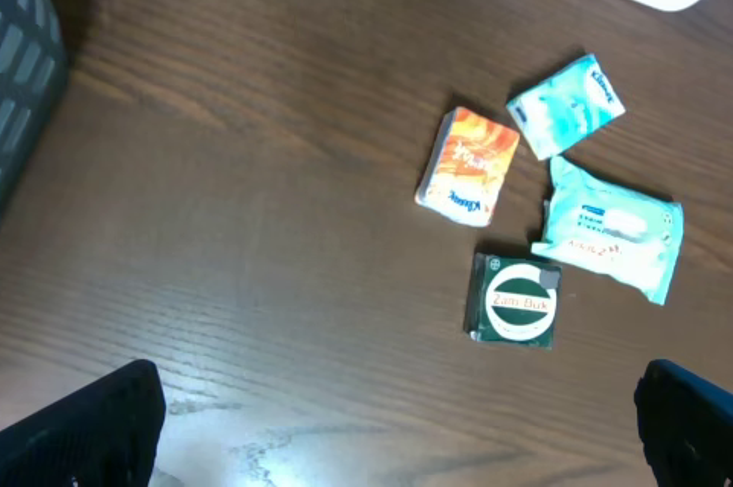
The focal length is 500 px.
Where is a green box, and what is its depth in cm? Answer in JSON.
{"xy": [515, 283], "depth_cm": 35.9}
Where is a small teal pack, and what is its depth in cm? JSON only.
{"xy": [569, 105], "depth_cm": 36.8}
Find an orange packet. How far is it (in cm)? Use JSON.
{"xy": [474, 149], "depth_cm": 35.1}
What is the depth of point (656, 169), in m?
0.418
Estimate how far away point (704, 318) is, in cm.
42.6
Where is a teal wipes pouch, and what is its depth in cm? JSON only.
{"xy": [613, 229], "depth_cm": 36.9}
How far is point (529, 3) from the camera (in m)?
0.395
